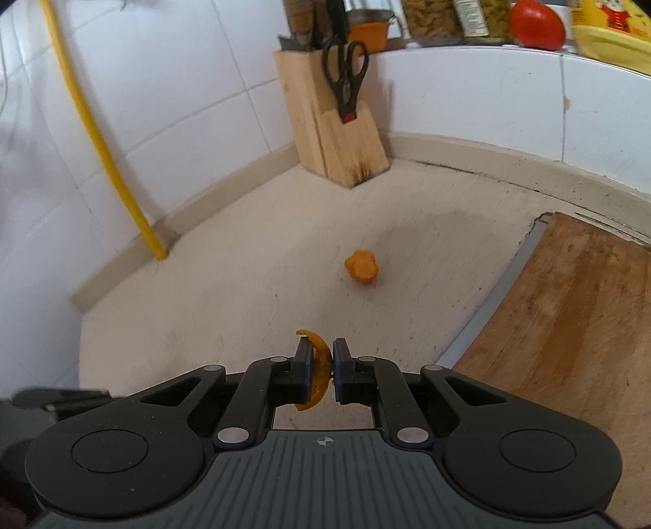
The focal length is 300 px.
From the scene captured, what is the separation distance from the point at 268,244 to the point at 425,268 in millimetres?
190

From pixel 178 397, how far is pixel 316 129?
392 millimetres

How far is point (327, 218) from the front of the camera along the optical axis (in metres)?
0.36

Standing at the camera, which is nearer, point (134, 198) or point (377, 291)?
point (377, 291)

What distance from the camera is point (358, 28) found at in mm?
347

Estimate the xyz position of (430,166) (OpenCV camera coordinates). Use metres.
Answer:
(0.149, -0.154, 0.394)

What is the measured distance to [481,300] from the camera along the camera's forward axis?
0.688 ft

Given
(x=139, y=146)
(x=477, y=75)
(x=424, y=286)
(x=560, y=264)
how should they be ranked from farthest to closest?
(x=139, y=146), (x=477, y=75), (x=424, y=286), (x=560, y=264)

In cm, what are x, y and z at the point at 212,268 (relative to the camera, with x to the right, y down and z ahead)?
(-13.9, -0.8, 35.6)

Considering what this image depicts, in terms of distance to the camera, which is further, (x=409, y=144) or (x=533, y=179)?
(x=409, y=144)

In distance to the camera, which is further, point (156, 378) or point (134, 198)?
point (134, 198)

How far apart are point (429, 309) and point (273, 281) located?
0.16 m

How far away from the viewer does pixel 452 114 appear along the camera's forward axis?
33.3 centimetres

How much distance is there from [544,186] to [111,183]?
1.946 ft

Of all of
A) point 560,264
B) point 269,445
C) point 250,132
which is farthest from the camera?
point 250,132

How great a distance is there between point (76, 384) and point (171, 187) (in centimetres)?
43.5

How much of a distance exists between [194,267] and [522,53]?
1.548 feet

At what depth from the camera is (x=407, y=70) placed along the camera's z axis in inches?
13.23

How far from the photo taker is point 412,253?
10.74 inches

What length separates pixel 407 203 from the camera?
1.113 feet

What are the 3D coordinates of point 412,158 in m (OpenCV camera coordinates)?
(0.131, -0.175, 0.419)

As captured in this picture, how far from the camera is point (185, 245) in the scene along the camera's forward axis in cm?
42.9

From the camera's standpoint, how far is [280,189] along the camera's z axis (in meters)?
0.48
